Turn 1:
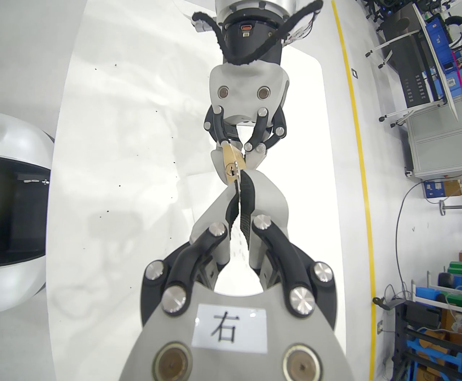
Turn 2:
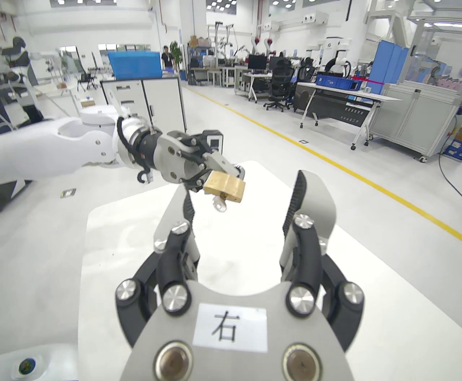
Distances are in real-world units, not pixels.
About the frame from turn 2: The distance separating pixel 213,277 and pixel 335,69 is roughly 462.4 cm.
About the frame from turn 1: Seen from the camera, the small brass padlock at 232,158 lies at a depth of 15.8 cm.
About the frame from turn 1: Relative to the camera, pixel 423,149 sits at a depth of 224.9 cm.
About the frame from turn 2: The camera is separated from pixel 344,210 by 148.3 cm.
